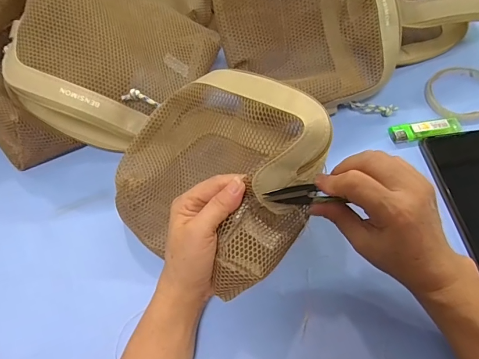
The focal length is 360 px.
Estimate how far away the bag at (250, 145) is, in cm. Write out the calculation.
Edge pixels: (279, 81), (161, 257)
Physical size ≈ 19.4 cm
Size in pixels = √((279 − 161)² + (257 − 81)²) = 212 px
Depth = focal length × physical size / size in pixels = 360 × 19.4 / 212 = 32.9 cm
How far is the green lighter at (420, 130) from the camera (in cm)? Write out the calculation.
Edge pixels: (389, 135), (460, 124)
Physical size ≈ 8.4 cm
Size in pixels = √((460 − 389)² + (135 − 124)²) = 72 px
Depth = focal length × physical size / size in pixels = 360 × 8.4 / 72 = 42.0 cm
